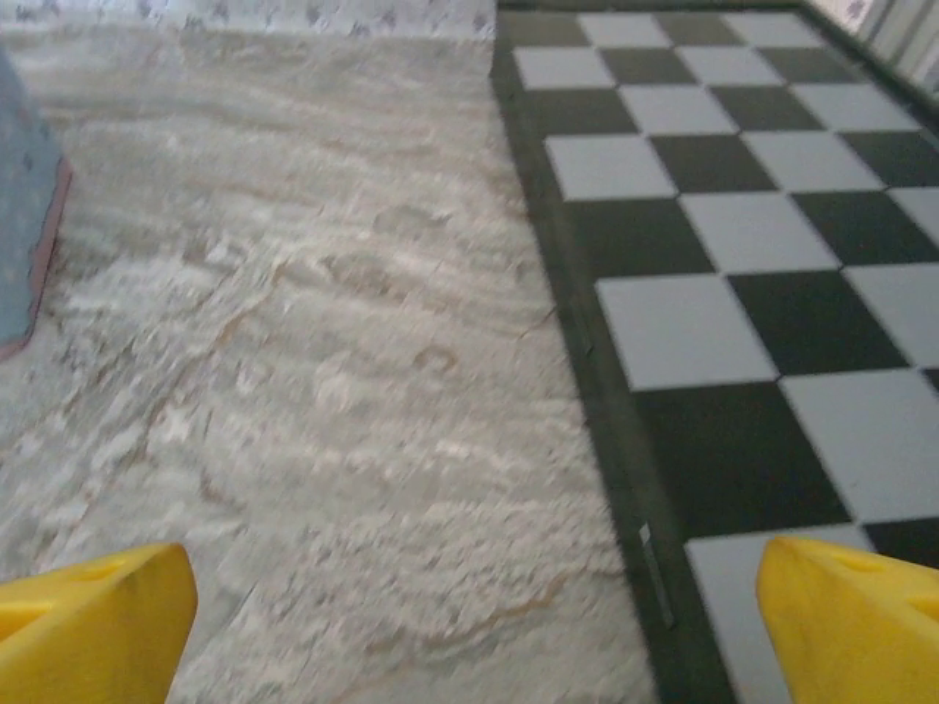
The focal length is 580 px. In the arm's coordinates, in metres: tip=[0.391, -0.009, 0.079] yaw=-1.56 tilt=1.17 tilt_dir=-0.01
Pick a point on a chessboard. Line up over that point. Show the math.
Chessboard: pixel (728, 172)
Where the gripper would land: (468, 667)
Error right in the picture: about 0.097 m
Error up in the picture: about 0.153 m
Picture right, in the arm's axes = (cos(yaw), sin(yaw)) = (cos(-1.56), sin(-1.56)) = (0.011, -1.000)
Picture up, in the arm's axes = (-sin(yaw), cos(yaw)) = (1.000, 0.011)
Move = error right * picture right + error up * picture up = 0.097 * (0.011, -1.000) + 0.153 * (1.000, 0.011) = (0.154, -0.095) m
New position = tip + move = (0.391, -0.009) + (0.154, -0.095) = (0.545, -0.104) m
Distance to move = sqrt(0.154^2 + (-0.095)^2) = 0.181 m
Lined up to begin with (within 0.02 m)? 0.181 >= 0.02, so no
